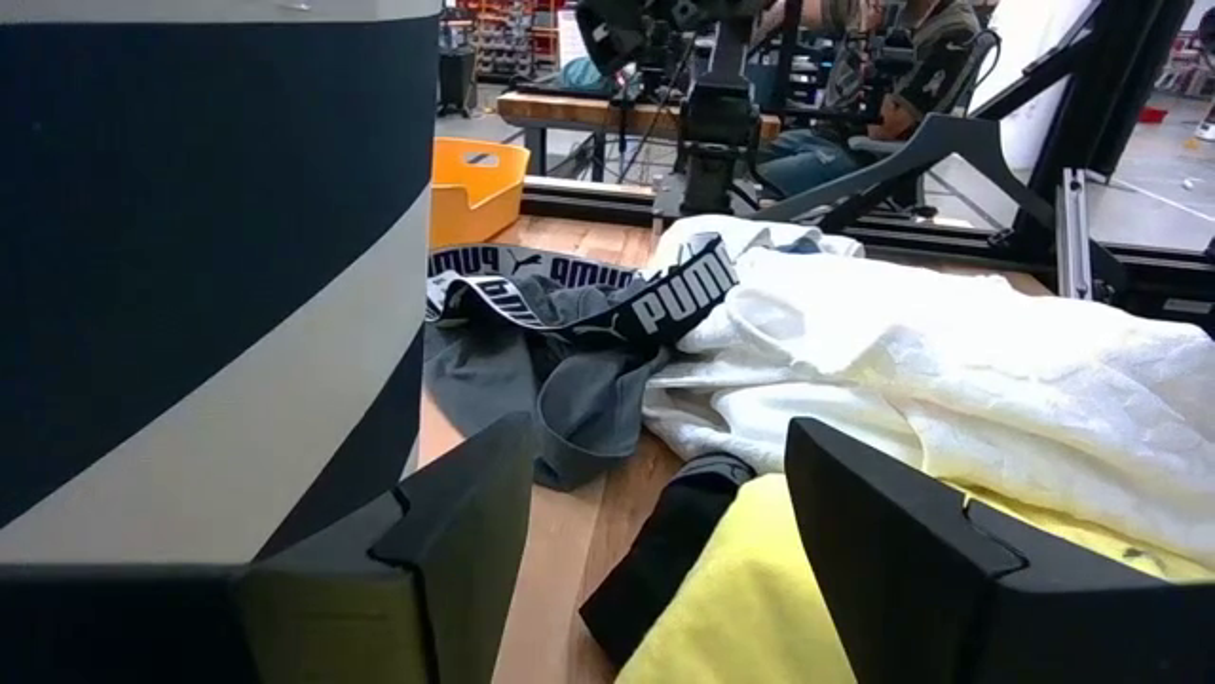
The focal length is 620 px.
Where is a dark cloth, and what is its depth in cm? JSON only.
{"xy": [627, 605], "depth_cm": 25.4}
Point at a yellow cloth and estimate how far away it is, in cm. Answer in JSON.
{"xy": [745, 629], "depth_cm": 20.3}
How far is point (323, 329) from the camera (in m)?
0.177
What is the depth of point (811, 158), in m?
2.056
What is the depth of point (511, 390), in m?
0.398
